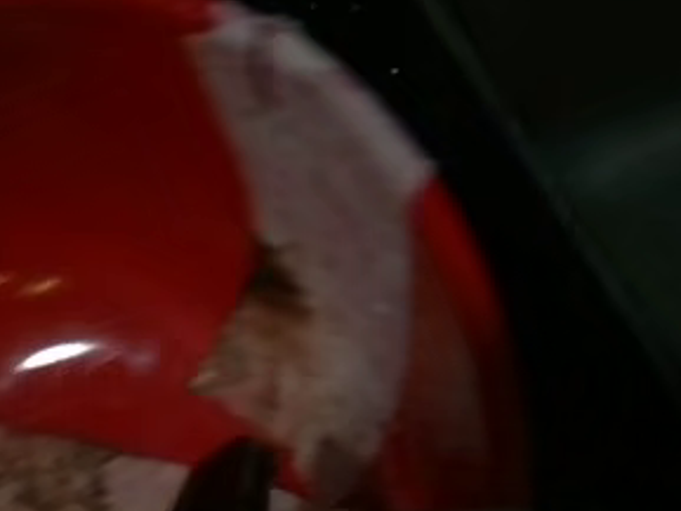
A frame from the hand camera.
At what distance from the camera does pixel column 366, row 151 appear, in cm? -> Around 10.1 centimeters
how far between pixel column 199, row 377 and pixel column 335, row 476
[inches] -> Around 1.2 inches
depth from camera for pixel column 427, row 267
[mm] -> Around 97 millimeters
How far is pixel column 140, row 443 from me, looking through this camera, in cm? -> Around 13.9 centimeters
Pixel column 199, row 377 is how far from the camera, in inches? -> Around 5.5 inches
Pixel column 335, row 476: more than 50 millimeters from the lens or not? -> Yes
